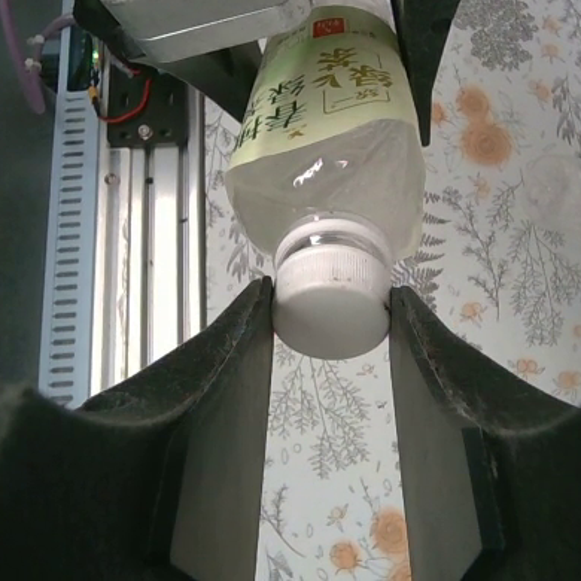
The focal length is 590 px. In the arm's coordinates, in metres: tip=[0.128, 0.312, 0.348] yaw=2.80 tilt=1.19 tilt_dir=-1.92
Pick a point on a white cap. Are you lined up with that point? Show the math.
White cap: pixel (331, 291)
Spot straight below the gripper: (332, 296)
Offset right in the image ≈ 0.000 m
Offset up in the image ≈ 0.000 m
Image right, in the arm's axes = (cos(yaw), sin(yaw)) = (cos(2.80), sin(2.80)) = (-0.942, 0.335)
Image up, in the arm's axes = (-sin(yaw), cos(yaw)) = (-0.335, -0.942)
Move = offset right × image right + offset up × image up = 0.000 × (-0.942, 0.335) + 0.000 × (-0.335, -0.942) = (0.000, 0.000) m
Goal = tip + move = (0.128, 0.312) + (0.000, 0.000) = (0.128, 0.312) m
Length of the move = √(0.000² + 0.000²) = 0.000 m
Lined up (within 0.02 m)? 0.000 < 0.02, so yes
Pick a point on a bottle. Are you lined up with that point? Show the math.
Bottle: pixel (325, 179)
Spot straight below the gripper: (332, 296)
Offset right in the image ≈ -0.002 m
Offset up in the image ≈ 0.035 m
Image right, in the arm's axes = (cos(yaw), sin(yaw)) = (cos(2.80), sin(2.80)) = (-0.942, 0.335)
Image up, in the arm's axes = (-sin(yaw), cos(yaw)) = (-0.335, -0.942)
Move = offset right × image right + offset up × image up = -0.002 × (-0.942, 0.335) + 0.035 × (-0.335, -0.942) = (-0.010, -0.034) m
Goal = tip + move = (0.128, 0.312) + (-0.010, -0.034) = (0.118, 0.278) m
Length of the move = √((-0.010)² + (-0.034)²) = 0.035 m
Lined up (within 0.02 m)? 0.035 ≥ 0.02, so no
